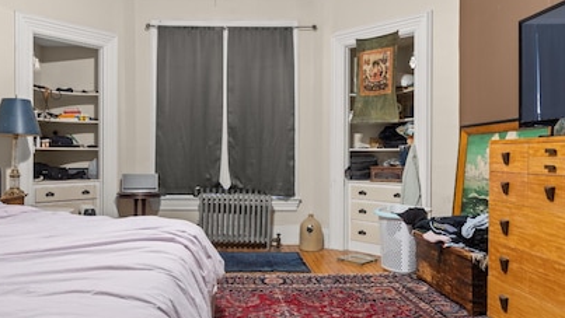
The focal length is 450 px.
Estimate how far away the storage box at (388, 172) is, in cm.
421.1
